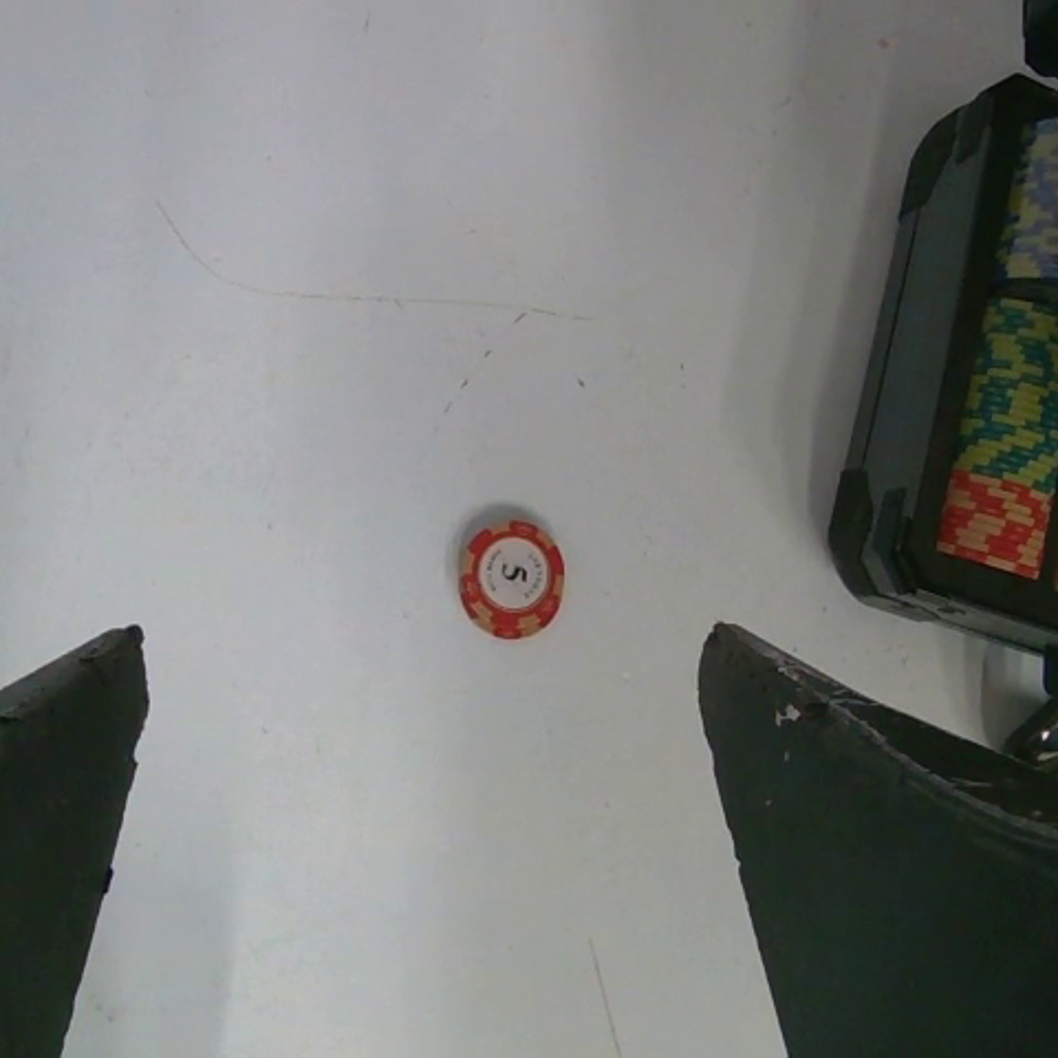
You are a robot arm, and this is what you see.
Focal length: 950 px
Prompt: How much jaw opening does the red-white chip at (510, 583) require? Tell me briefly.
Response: Approximately 4.0cm.

